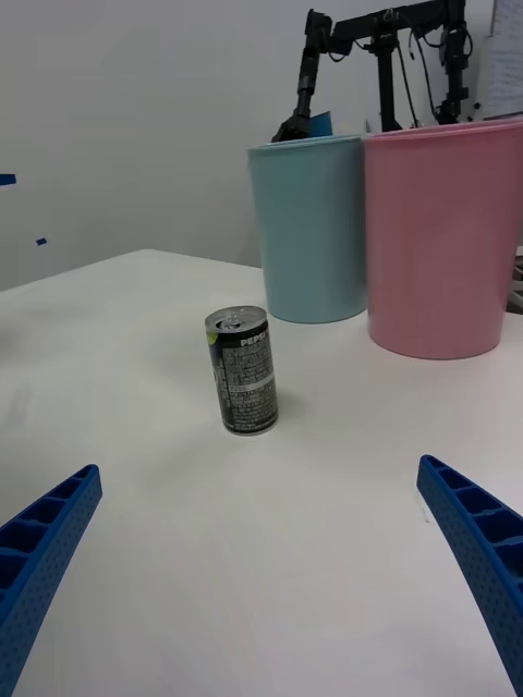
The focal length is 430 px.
Query: Along the viewing direction, how far away is the spot at pixel (74,172) in cm? Roughly is fine.
Result: 143 centimeters
Query: What's the camera depth reading for the spot at pixel (41,242) in cm? Roughly is fine.
Result: 141 centimeters
Query: For this image, determine the depth of the can @ (245,370). Use cm. Roughly is fine.
Result: 35 centimeters
Query: Which is the far one, the spot at pixel (148,26) or the spot at pixel (385,521)?
Result: the spot at pixel (148,26)
Query: What's the range from the camera to the spot at pixel (497,81) in cm? Roughly is fine.
Result: 300 centimeters
Query: Is the spot at pixel (280,330) out past 90 centimeters from the camera? (yes/no)
Result: no
Query: Camera distance of the spot at pixel (47,308) in cm? Roughly is fine.
Result: 76 centimeters
Query: Tell me the distance between the can @ (245,370) and the spot at pixel (497,81). Use cm. Roughly is fine.
Result: 370 centimeters
